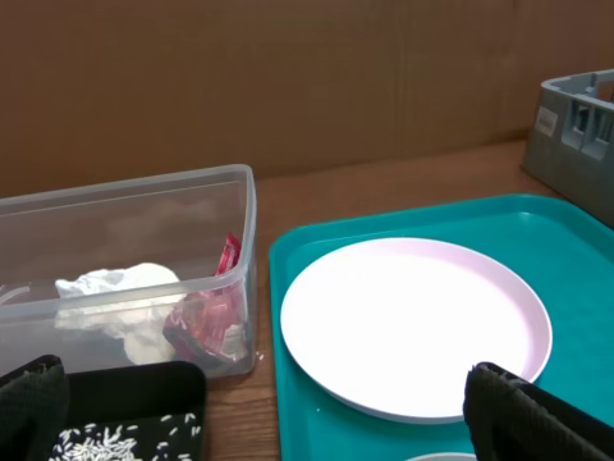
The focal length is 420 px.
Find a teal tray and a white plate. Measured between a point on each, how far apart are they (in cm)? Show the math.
Teal tray: at (604, 287), depth: about 32.4 cm
White plate: at (408, 307), depth: about 33.1 cm
Difference across the image: about 15.4 cm
Depth difference = 33.1 - 32.4 = 0.7 cm
Total distance = sqrt(difference across the image^2 + depth difference^2) = sqrt(15.4^2 + 0.7^2) = 15.4 cm
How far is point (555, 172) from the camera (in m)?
0.463
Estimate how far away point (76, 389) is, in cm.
27.1
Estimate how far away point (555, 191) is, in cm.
46.6
